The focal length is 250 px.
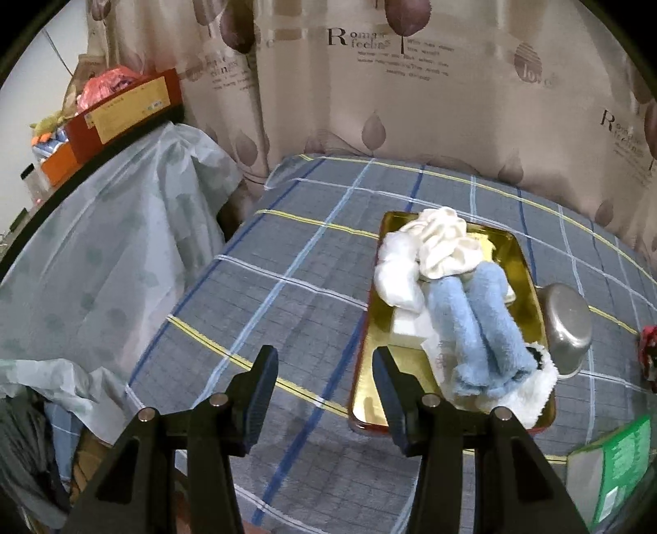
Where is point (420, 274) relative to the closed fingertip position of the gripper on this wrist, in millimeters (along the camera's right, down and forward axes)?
(82, -42, 72)

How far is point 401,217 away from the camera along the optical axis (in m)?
0.282

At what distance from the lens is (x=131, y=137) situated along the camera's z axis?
0.418 metres

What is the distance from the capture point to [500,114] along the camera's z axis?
28.1cm

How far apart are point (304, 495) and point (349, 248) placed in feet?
0.909

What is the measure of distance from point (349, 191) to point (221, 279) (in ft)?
0.823

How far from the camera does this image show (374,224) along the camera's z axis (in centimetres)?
34.4

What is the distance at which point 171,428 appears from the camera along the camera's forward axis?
0.064 meters

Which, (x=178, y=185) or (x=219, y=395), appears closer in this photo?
(x=219, y=395)

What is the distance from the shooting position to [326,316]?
0.849 ft

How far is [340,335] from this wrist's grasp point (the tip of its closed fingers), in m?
0.115

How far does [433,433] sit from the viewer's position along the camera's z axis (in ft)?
0.194

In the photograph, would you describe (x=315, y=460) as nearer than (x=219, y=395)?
No

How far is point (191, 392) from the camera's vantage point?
0.688ft

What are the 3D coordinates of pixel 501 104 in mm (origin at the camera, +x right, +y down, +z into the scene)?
(302, -303, 264)

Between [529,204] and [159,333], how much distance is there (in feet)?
2.090

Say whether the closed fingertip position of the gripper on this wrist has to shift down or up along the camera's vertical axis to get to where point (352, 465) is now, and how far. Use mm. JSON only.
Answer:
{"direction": "down", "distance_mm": 108}

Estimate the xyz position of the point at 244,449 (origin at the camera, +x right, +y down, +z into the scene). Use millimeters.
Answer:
(-25, 52, 63)

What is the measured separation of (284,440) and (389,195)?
371 mm

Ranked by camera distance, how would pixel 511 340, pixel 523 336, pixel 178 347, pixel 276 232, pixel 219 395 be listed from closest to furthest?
pixel 219 395 → pixel 511 340 → pixel 523 336 → pixel 178 347 → pixel 276 232

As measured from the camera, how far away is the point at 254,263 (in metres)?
0.316

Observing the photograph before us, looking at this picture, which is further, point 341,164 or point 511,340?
point 341,164

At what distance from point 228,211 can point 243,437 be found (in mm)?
877

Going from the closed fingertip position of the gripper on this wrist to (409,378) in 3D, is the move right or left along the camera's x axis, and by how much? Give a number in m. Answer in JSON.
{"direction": "right", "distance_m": 0.034}

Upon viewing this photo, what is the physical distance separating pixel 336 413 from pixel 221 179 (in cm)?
75.2

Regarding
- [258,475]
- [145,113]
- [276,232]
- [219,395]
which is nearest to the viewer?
[219,395]

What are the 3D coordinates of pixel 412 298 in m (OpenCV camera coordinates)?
(0.073, 0.013, 0.200)
